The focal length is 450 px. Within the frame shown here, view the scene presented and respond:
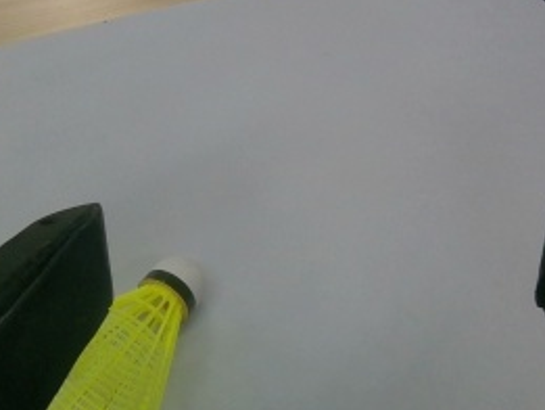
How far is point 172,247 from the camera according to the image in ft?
0.751

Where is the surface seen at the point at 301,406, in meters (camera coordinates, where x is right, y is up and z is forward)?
(0.014, -0.093, 0.211)

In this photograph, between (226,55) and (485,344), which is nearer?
(485,344)

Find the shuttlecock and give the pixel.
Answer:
(132,358)

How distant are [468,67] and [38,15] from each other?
321mm

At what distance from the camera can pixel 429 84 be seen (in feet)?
1.102

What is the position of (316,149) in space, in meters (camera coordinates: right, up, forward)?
(0.027, 0.035, 0.281)

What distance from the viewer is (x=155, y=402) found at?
176mm

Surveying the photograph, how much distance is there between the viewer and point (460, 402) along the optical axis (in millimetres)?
231

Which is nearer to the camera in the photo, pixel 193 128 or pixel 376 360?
pixel 376 360

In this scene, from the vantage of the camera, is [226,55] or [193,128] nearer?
[193,128]

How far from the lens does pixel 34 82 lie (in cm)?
25.1

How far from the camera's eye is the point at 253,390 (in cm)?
20.9

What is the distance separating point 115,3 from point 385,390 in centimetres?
30.8

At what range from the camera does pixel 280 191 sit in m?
0.261

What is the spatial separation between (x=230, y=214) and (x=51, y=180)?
0.093 m

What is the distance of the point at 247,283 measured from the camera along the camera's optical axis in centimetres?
23.1
